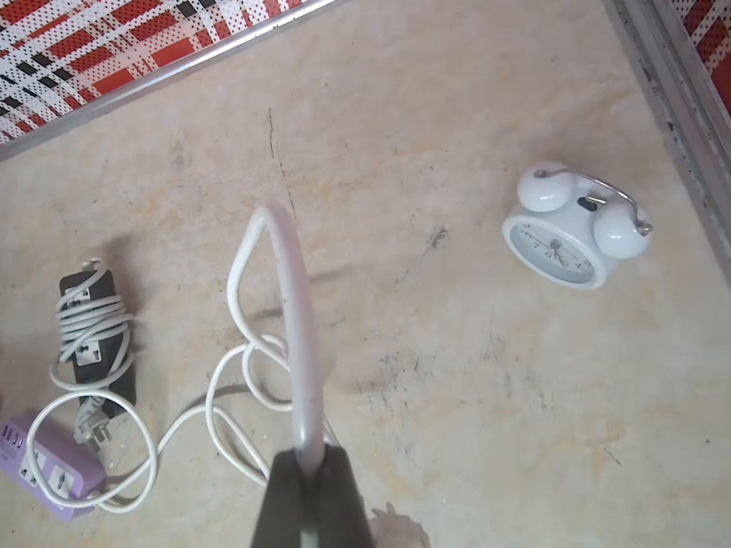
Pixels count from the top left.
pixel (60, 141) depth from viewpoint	55.5 centimetres.
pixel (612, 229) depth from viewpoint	28.3 centimetres.
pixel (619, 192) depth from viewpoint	29.2 centimetres.
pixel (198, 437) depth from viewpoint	41.9 centimetres.
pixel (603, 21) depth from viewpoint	41.2 centimetres.
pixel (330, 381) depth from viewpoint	40.1 centimetres.
